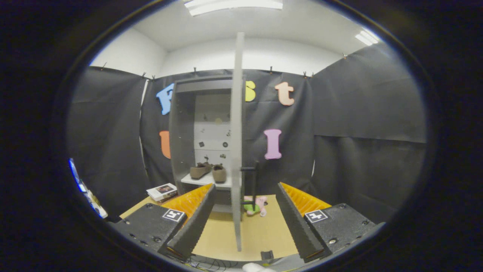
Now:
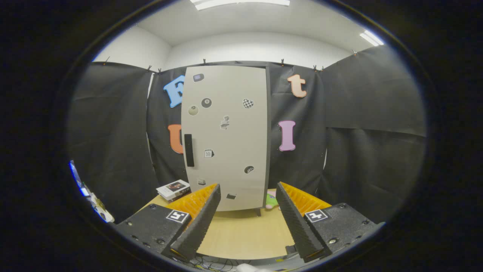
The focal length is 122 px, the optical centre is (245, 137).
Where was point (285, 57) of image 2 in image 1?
[274, 64]
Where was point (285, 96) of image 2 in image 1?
[272, 104]
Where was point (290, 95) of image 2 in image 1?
[277, 103]
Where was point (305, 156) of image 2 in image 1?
[292, 164]
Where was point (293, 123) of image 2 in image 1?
[279, 131]
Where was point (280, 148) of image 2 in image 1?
[266, 156]
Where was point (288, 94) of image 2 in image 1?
[275, 102]
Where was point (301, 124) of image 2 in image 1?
[288, 132]
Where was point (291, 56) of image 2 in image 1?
[281, 63]
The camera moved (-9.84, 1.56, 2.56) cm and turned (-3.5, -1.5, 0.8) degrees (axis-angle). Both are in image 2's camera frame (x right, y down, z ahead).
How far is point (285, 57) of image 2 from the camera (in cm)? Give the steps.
Same point in image 1: (274, 64)
Lens distortion: too large to triangulate
Depth ≈ 101.4 cm
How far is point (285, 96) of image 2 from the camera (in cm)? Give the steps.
Same point in image 1: (272, 104)
Lens distortion: too large to triangulate
Depth ≈ 101.6 cm
